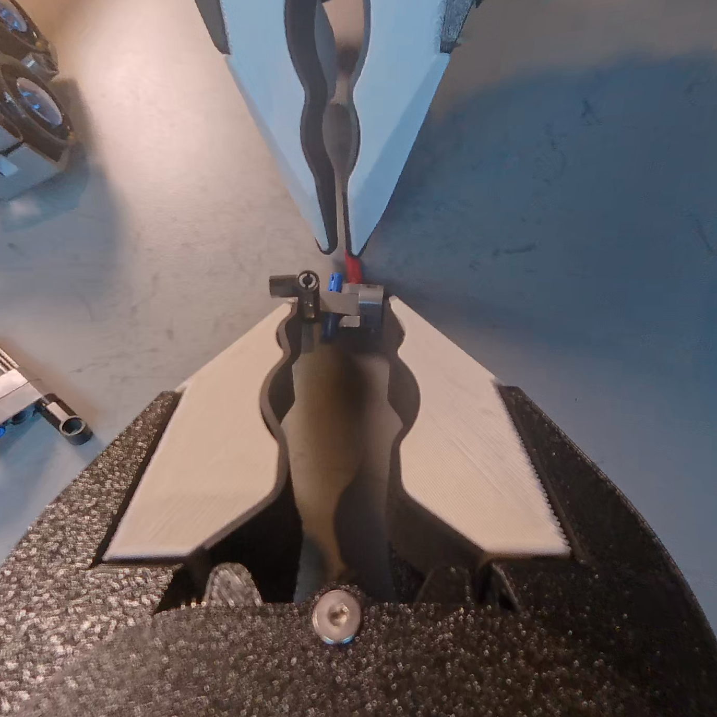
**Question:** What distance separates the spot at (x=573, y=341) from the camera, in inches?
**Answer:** 6

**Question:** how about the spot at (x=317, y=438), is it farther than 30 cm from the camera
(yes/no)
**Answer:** no

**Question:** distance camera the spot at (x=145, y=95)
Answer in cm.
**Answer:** 18

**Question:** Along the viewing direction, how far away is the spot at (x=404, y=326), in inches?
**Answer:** 5

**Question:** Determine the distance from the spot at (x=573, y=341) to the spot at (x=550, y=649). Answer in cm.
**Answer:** 12

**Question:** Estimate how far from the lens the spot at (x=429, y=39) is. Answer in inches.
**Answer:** 4

